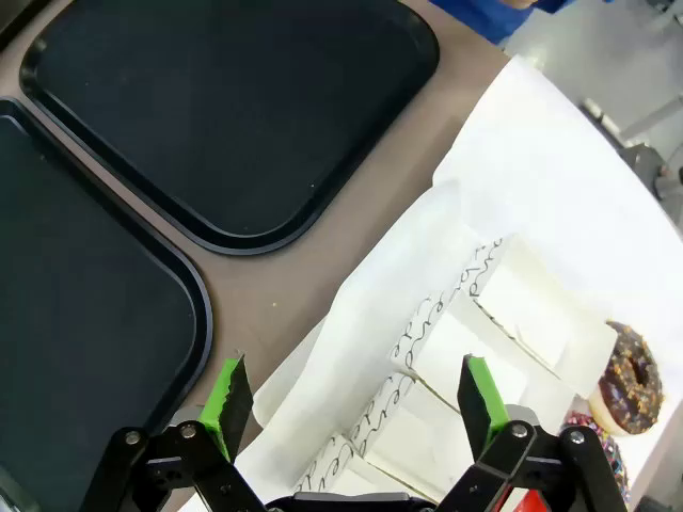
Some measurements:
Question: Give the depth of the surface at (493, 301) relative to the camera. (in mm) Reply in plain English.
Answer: The surface at (493, 301) lies at roughly 223 millimetres from the camera.

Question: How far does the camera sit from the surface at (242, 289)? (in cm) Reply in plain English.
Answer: Along the camera's viewing axis, the surface at (242, 289) is 24.4 centimetres out.

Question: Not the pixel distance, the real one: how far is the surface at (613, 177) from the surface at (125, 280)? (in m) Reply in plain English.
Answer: The direct distance between the surface at (613, 177) and the surface at (125, 280) works out to 0.382 metres.

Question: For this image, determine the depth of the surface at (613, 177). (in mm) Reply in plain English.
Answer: The surface at (613, 177) has a depth from the camera of 260 millimetres.

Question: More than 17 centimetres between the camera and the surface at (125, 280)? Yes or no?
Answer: Yes.

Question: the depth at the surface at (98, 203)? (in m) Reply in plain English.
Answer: The surface at (98, 203) lies at roughly 0.239 metres from the camera.

